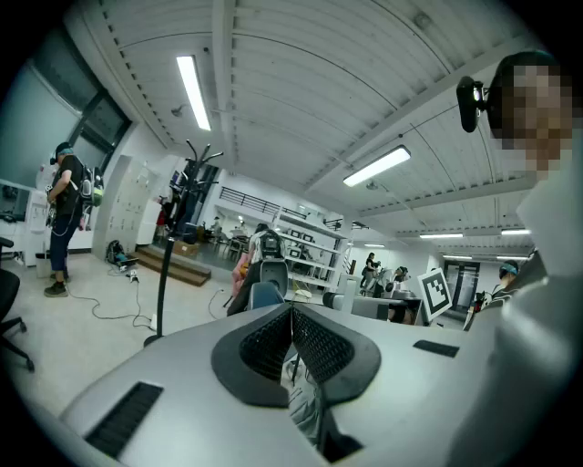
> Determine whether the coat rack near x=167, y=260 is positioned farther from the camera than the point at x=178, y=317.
no
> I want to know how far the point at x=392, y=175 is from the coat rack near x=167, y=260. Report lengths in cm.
distance from the point at x=392, y=175 to the coat rack near x=167, y=260 is roughly 324.5 cm
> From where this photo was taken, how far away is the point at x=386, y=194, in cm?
In this image, the depth of the point at x=386, y=194 is roughly 223.3 cm.
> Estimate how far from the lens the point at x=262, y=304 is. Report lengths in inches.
The z-distance from the camera to the point at x=262, y=304 is 39.6 in.
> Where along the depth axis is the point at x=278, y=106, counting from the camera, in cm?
Seen from the camera, the point at x=278, y=106 lies at a depth of 143.5 cm.
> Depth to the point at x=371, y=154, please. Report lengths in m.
The point at x=371, y=154 lies at roughly 1.740 m from the camera.
